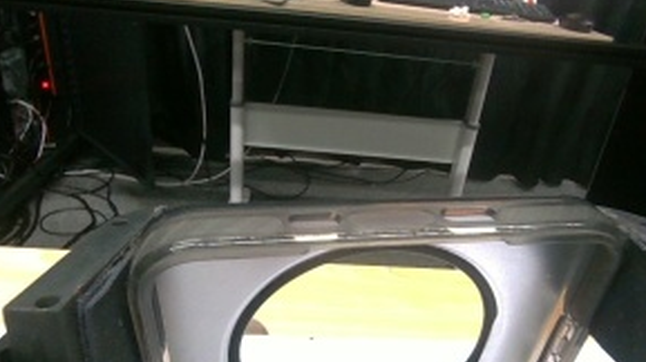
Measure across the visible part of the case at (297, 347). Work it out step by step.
Real span ≈ 7.7 cm
Endpoints: (143, 351), (581, 340)
Span in the image = √((581 − 143)² + (351 − 340)²) = 438 px
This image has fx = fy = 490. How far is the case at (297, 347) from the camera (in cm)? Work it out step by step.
Distance from the camera = focal length × real span ÷ span in the image = 490 × 7.7 ÷ 438 = 8.6 cm
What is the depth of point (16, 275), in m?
0.328
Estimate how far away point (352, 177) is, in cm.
208.0
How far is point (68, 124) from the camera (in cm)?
181.2
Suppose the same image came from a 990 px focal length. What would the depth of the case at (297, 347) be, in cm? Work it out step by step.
Distance from the camera = focal length × real span ÷ span in the image = 990 × 7.7 ÷ 438 = 17.4 cm
